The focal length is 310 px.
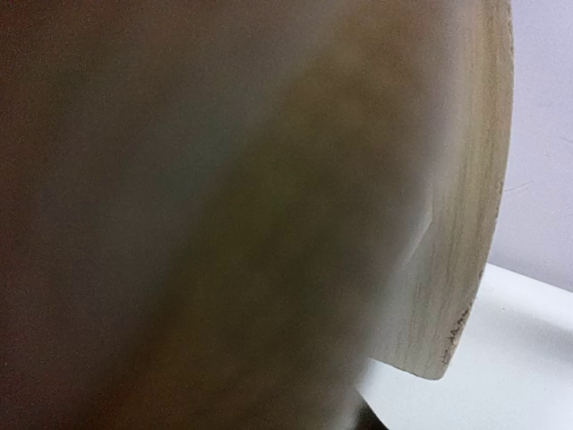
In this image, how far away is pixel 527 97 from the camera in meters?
0.352

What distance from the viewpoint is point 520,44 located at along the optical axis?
0.333 m

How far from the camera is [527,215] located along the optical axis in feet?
1.276

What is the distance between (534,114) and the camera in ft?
1.151

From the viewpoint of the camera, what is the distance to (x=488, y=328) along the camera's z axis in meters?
0.268

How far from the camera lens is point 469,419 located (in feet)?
0.561

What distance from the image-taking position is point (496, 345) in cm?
24.2
